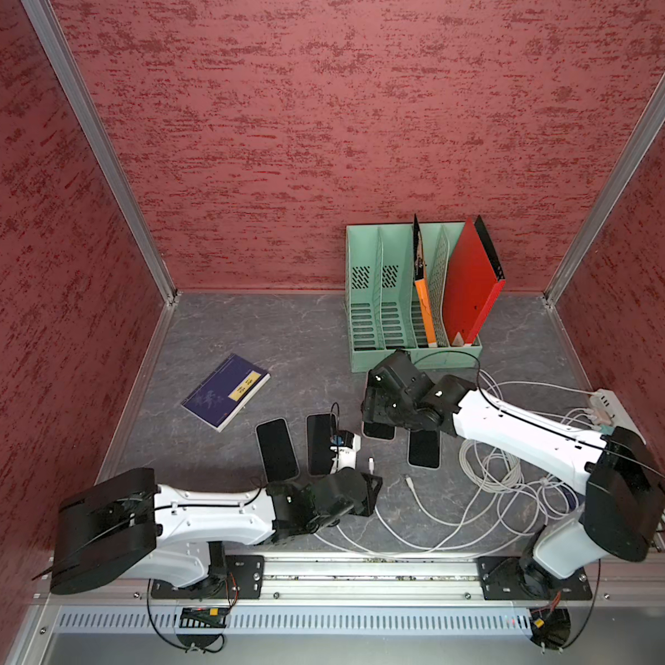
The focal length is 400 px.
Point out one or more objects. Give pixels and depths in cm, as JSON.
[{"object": "red folder", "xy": [468, 281], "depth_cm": 99.9}, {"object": "orange folder", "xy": [418, 253], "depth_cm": 90.1}]
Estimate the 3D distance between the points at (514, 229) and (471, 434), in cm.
73.5
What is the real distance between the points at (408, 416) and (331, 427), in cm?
32.2
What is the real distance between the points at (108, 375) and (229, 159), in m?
0.585
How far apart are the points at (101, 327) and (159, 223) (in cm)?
32.8
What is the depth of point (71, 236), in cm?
82.6
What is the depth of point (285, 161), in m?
0.940
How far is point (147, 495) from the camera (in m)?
0.473
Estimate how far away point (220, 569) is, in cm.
65.4
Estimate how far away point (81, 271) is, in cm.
85.6
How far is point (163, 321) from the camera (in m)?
1.223
